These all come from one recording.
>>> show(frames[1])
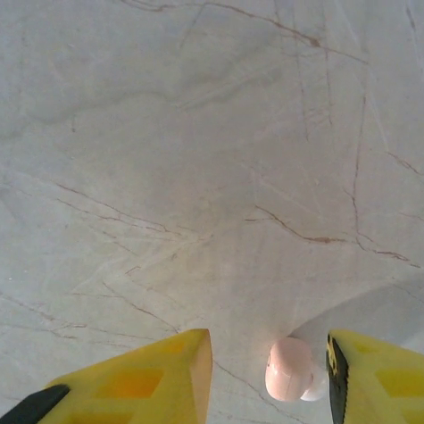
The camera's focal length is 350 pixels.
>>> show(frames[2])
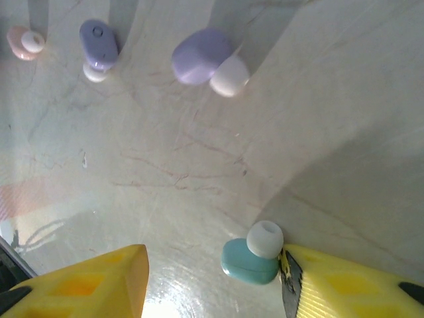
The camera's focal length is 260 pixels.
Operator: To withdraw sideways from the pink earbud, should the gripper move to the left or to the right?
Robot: right
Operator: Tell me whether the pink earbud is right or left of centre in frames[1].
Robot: right
